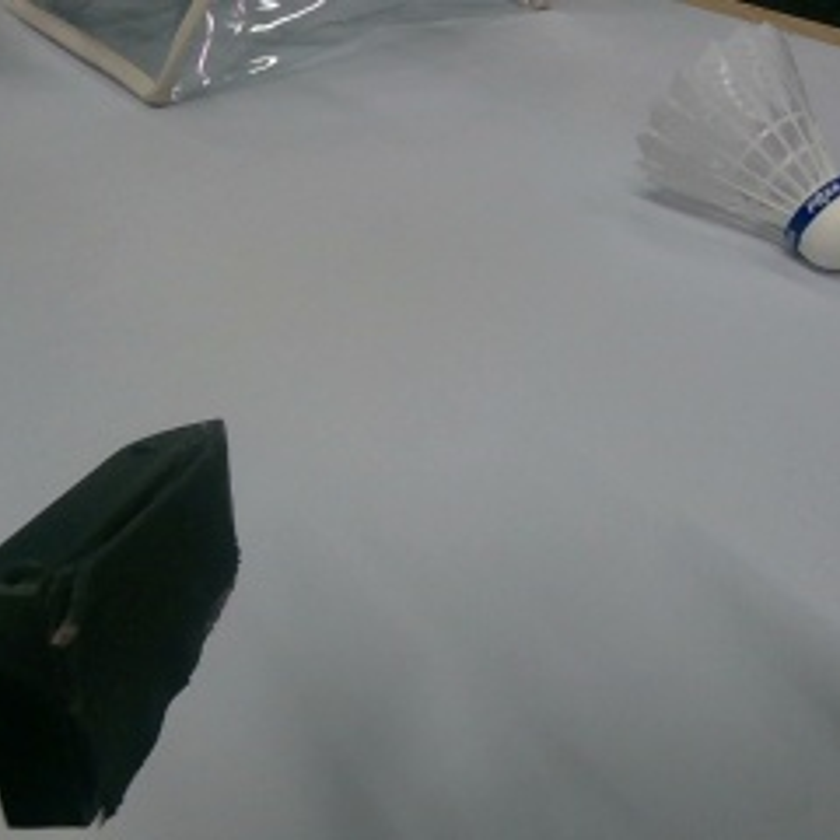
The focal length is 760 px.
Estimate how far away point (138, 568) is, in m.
0.070
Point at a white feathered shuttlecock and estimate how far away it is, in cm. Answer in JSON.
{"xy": [729, 141], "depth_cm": 24.6}
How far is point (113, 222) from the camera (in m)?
0.272
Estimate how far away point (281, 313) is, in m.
0.233
